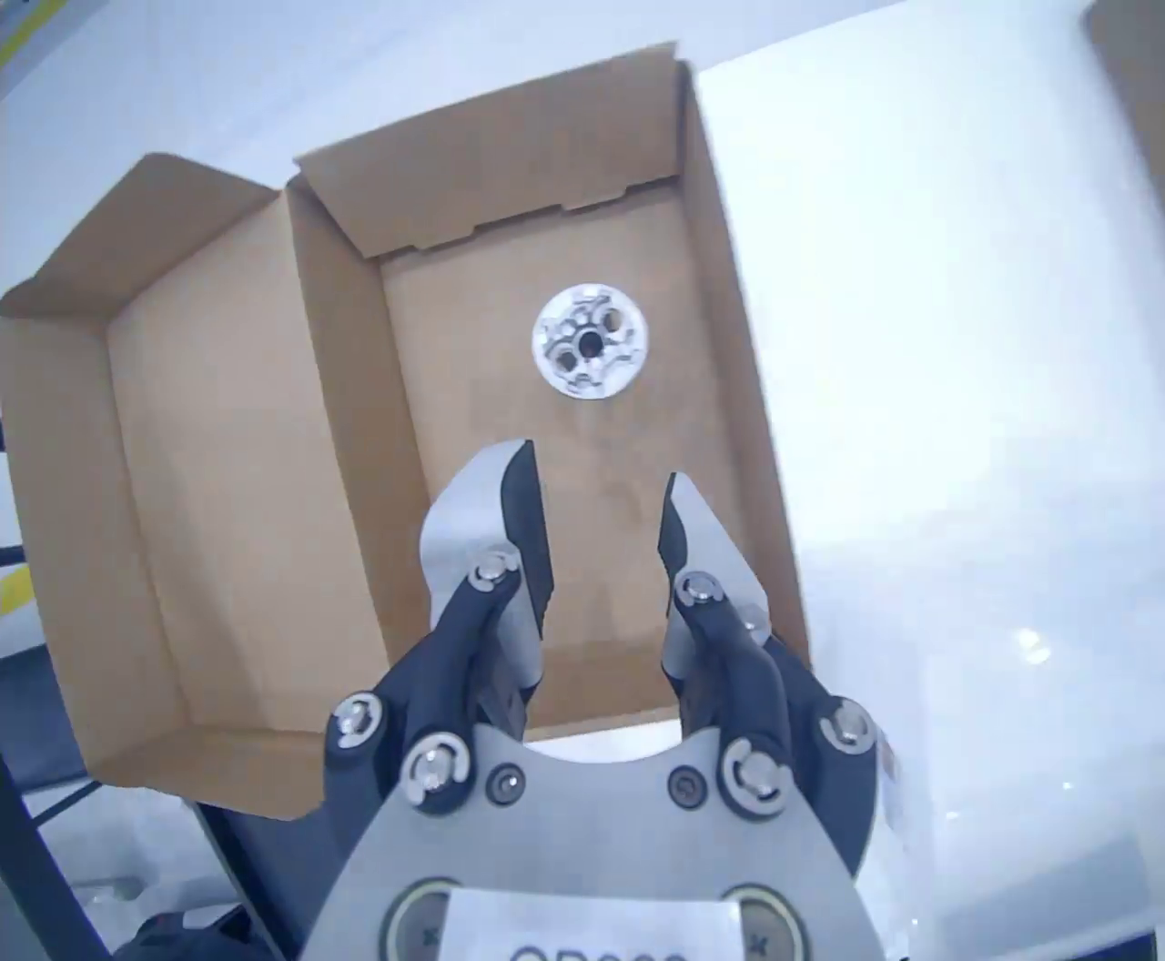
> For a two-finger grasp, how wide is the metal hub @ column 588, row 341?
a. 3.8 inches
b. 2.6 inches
b.
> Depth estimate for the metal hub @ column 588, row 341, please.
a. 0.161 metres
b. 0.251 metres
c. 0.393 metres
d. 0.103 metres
b.
